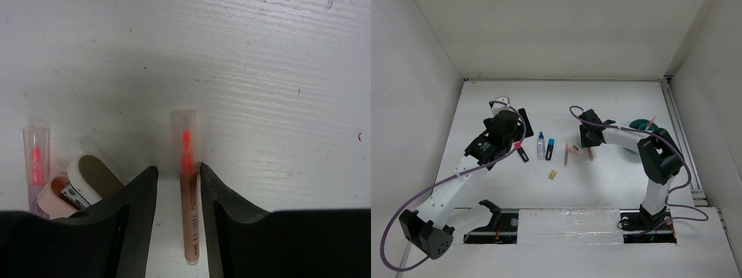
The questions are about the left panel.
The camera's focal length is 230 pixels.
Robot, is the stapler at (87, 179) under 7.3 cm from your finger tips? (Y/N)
Y
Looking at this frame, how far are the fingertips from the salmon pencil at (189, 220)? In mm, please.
37 mm
